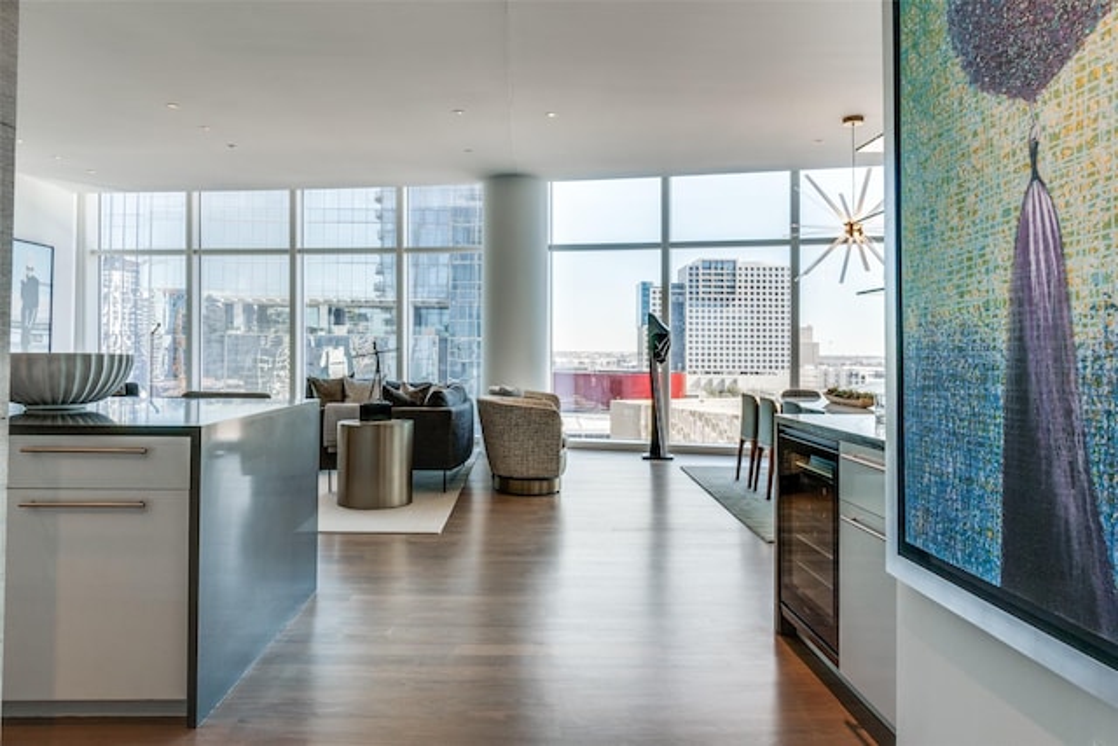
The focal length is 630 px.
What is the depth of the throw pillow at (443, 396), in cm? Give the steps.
Edge pixels: (425, 400), (469, 400)
Real size ≈ 37.3 cm
Apparent size = 469 - 425 = 44 px
Distance = focal length · real size / apparent size = 630 · 37.3 / 44 = 534.1 cm
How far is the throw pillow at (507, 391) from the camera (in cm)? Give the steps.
Edge pixels: (488, 390), (523, 393)
Real size ≈ 36.6 cm
Apparent size = √((523 - 488)² + (393 - 390)²) = 35 px
Distance = focal length · real size / apparent size = 630 · 36.6 / 35 = 658.8 cm
